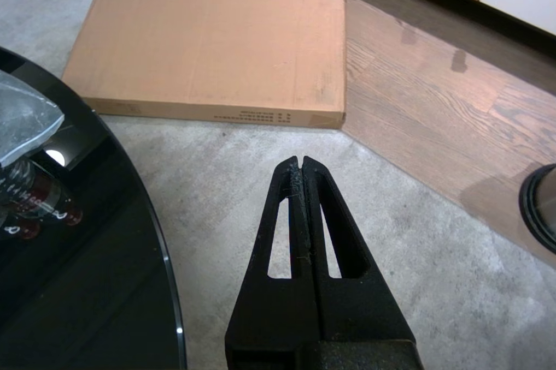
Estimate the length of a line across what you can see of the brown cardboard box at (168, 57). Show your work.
Physical span ≈ 69.6 cm
Opposite edges: (70, 57), (345, 57)
Span in the image = 345 - 70 = 275 px
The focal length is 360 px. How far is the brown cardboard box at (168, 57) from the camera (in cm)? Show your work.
Depth = focal length × physical span / span in the image = 360 × 69.6 / 275 = 91.1 cm
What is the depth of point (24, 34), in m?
1.045
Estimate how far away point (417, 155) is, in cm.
86.3
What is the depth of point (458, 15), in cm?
104.9
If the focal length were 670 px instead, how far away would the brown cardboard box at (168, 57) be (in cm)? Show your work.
Depth = focal length × physical span / span in the image = 670 × 69.6 / 275 = 169.6 cm
